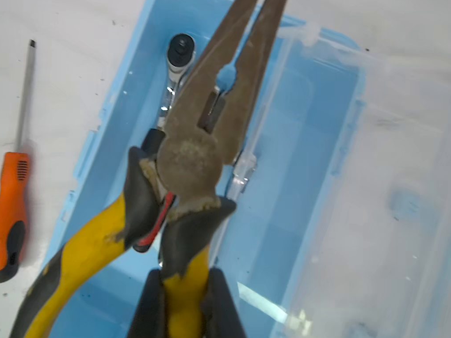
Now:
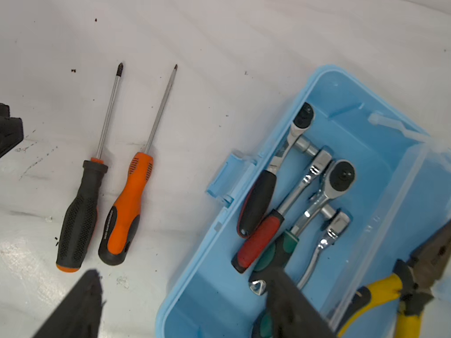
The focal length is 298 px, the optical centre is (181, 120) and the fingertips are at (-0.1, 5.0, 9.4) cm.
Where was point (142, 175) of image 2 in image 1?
[13, 176]
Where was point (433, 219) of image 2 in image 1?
[333, 129]
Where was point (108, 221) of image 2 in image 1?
out of view
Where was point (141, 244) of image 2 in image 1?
[38, 250]
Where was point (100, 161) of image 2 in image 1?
out of view
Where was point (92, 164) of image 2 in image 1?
out of view
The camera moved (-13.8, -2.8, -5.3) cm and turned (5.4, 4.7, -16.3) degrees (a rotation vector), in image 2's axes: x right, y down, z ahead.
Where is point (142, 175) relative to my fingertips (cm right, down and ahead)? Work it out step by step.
In image 1: (13, 176)
Lens distortion: small
Without the rotation = (13, 176) rotated by (-5.4, -4.7, 16.3) degrees = (-37, 152)
Disparity in x = -37 - 142 = -179 px
Pixels from centre = -37 - 181 = -218 px
Depth = (focal length * move right - pixels from centre * move ahead) / disparity = (298 * (-13.8) - (-218) * (-5.3)) / (-179) = (-4112.4 - 1155.4) / (-179) = -5267.8 / (-179) = 29.4 cm
Right of the camera ≈ -3.9 cm
Down from the camera ≈ 5.1 cm
From the fingertips = (right, down, depth) - fingertips = (-3.9, 5.1, 29.4) - (-0.1, 5.0, 9.4) = (-3.8, 0.1, 20.0) cm
Would closing now pinch that exact spot? no
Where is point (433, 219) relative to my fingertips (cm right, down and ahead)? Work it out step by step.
In image 1: (333, 129)
Lens distortion: small
Without the rotation = (333, 129) rotated by (-5.4, -4.7, 16.3) degrees = (293, 194)
Disparity in x = 293 - 433 = -140 px
Pixels from centre = 293 - 181 = 112 px
Depth = (focal length * move right - pixels from centre * move ahead) / disparity = (298 * (-13.8) - 112 * (-5.3)) / (-140) = (-4112.4 - (-593.6)) / (-140) = -3518.8 / (-140) = 25.1 cm
Right of the camera ≈ 21.3 cm
Down from the camera ≈ 7.9 cm
From the fingertips = (right, down, depth) - fingertips = (21.3, 7.9, 25.1) - (-0.1, 5.0, 9.4) = (21.4, 2.9, 15.7) cm
Would closing now pinch that exact spot? no
